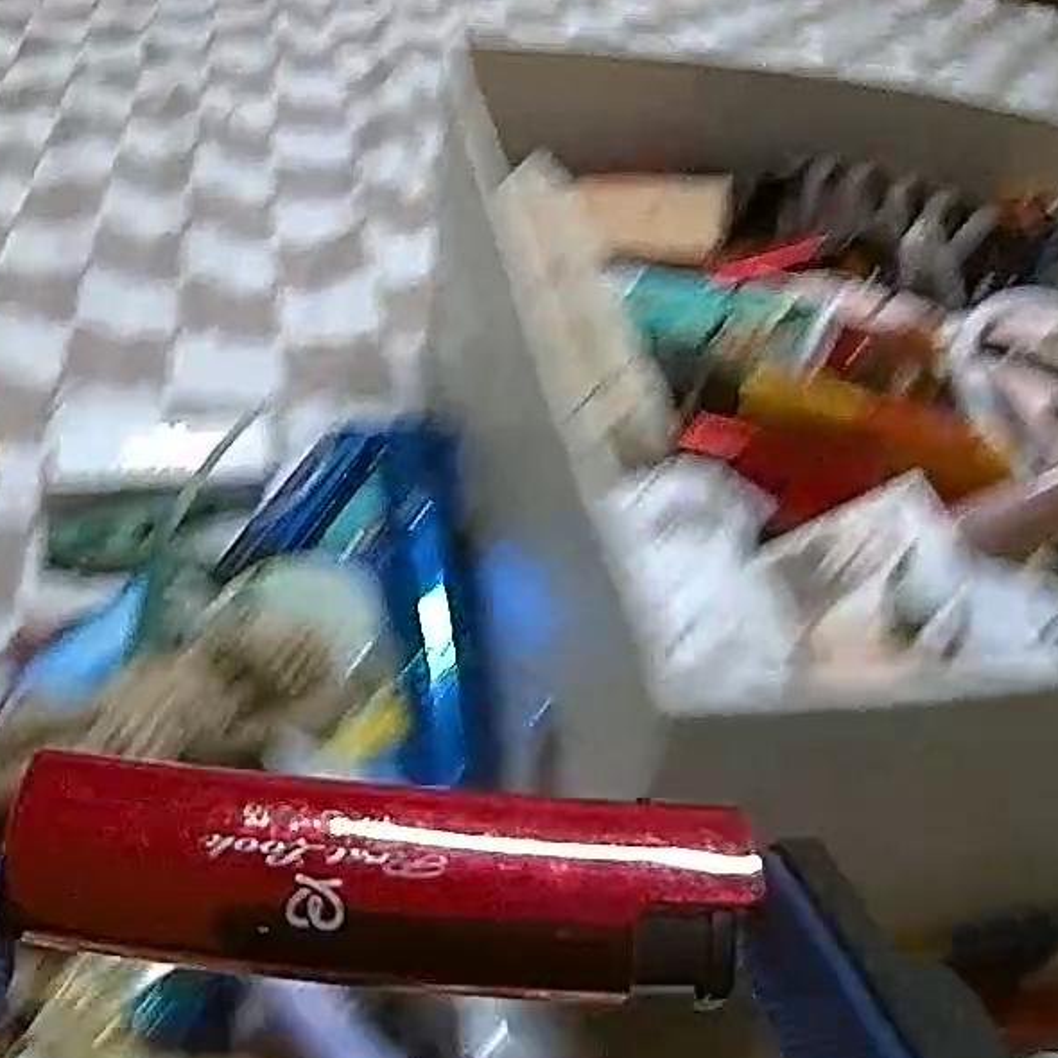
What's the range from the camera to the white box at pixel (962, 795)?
It's roughly 6.6 inches from the lens.
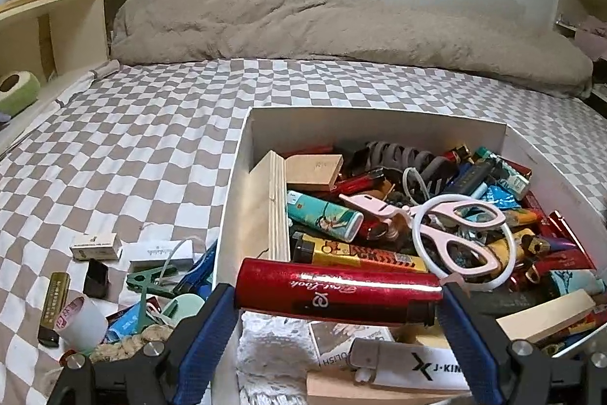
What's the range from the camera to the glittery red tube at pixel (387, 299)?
It's roughly 4.2 inches from the lens.
